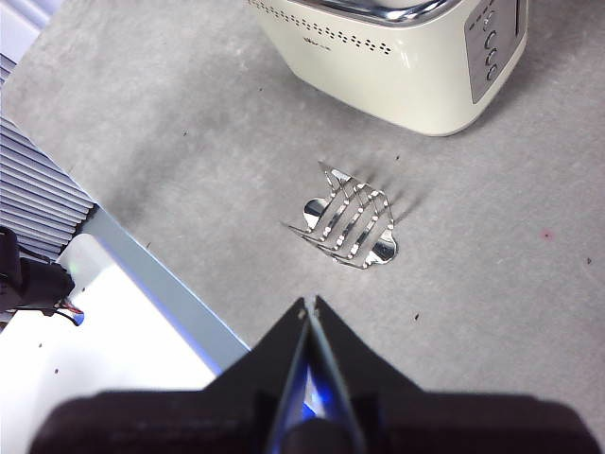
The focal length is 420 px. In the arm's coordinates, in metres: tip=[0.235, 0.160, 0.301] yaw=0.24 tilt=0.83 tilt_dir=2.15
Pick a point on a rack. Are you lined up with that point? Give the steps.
Rack: pixel (350, 225)
Going straight down, the gripper lands at: (422, 382)
Gap right in the picture ≈ -0.057 m
Gap up in the picture ≈ 0.153 m
Picture right, in the arm's axes = (cos(yaw), sin(yaw)) = (cos(0.24), sin(0.24)) = (0.971, 0.238)
Picture up, in the arm's axes = (-sin(yaw), cos(yaw)) = (-0.238, 0.971)
Move = gap right × picture right + gap up × picture up = -0.057 × (0.971, 0.238) + 0.153 × (-0.238, 0.971) = (-0.092, 0.135) m
Goal = tip + move = (0.235, 0.160) + (-0.092, 0.135) = (0.143, 0.295) m
Distance to move = √((-0.092)² + 0.135²) = 0.163 m
Lined up (within 0.02 m)? 0.163 ≥ 0.02, so no
